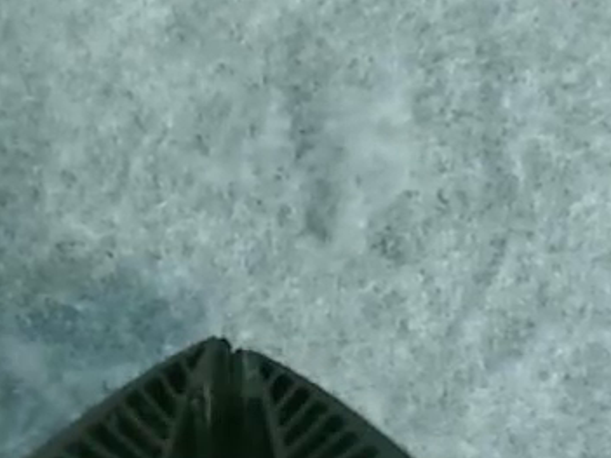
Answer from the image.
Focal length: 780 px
From the look of it, the surface at column 11, row 49 is 16.9 cm from the camera.
Along the camera's viewing axis, the surface at column 448, row 230 is 15.6 cm out.
In camera coordinates, the surface at column 134, row 74 has a depth of 16.5 cm.
